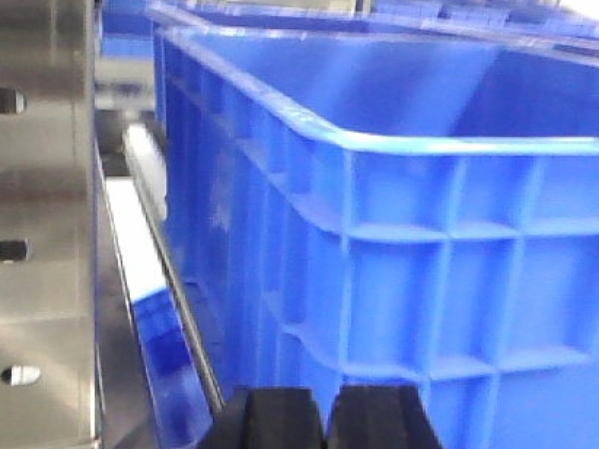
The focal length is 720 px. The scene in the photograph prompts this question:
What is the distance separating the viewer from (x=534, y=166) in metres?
0.229

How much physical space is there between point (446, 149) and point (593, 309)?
92 millimetres

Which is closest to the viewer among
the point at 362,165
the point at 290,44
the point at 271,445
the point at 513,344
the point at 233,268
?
the point at 271,445

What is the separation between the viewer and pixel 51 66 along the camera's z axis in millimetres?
217

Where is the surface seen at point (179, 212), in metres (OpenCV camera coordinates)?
(-0.086, -0.009, 0.524)

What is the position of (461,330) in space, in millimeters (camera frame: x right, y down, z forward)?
(56, 37, 250)

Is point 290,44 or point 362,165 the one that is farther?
point 290,44

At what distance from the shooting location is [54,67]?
21.7cm

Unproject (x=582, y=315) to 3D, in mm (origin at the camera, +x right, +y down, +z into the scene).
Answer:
(102, 33, 261)

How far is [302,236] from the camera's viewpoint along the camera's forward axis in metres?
0.268

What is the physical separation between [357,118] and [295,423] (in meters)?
0.567

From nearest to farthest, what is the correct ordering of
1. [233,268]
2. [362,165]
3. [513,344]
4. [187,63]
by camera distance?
[362,165] < [513,344] < [233,268] < [187,63]

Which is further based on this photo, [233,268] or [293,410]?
[233,268]

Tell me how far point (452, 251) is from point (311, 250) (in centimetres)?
5.2

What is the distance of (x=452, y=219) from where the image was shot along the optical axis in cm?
22.9

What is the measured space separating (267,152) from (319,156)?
2.29 inches

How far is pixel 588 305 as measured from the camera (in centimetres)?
26.0

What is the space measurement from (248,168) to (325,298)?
9.7 cm

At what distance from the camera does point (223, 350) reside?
398 mm

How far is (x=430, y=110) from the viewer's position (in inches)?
26.66

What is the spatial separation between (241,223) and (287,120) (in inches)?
4.07

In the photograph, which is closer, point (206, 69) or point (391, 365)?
point (391, 365)

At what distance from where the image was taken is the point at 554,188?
237 millimetres
